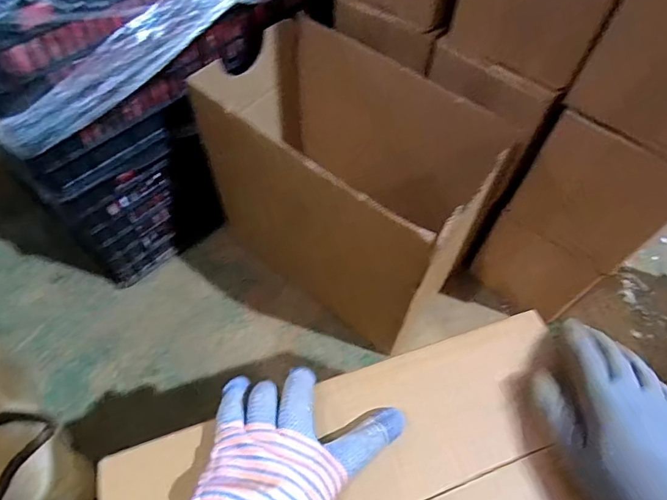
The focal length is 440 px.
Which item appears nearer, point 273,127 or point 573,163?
point 573,163

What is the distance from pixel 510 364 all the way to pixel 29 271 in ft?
2.523

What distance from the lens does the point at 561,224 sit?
1.827 ft

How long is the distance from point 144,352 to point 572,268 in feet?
2.080

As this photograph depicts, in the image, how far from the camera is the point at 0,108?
0.430 metres

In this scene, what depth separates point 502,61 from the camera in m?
0.501

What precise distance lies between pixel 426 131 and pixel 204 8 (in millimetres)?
320

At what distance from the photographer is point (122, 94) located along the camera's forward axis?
0.518m

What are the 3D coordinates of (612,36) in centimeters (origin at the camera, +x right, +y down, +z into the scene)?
(29.2, -22.3, 45.6)

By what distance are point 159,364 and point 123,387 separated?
0.056 metres

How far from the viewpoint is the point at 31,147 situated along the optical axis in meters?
0.467

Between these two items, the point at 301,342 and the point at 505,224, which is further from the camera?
the point at 301,342

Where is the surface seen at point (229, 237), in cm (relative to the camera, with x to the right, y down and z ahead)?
(-18.2, -2.3, 78.1)

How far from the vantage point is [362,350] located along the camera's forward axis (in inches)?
26.66

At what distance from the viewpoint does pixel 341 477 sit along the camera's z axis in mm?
277

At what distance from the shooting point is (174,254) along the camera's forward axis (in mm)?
774

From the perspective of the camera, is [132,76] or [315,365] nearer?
[132,76]

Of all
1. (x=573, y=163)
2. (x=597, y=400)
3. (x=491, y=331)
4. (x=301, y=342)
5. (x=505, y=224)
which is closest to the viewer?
(x=597, y=400)

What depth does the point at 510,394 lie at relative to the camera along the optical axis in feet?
1.091

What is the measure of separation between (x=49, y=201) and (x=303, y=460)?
1.523ft

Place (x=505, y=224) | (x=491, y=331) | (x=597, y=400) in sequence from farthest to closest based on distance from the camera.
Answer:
(x=505, y=224)
(x=491, y=331)
(x=597, y=400)

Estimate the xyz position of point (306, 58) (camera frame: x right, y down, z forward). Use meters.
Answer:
(-0.040, -0.285, 0.656)

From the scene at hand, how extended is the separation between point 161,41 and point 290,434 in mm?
445
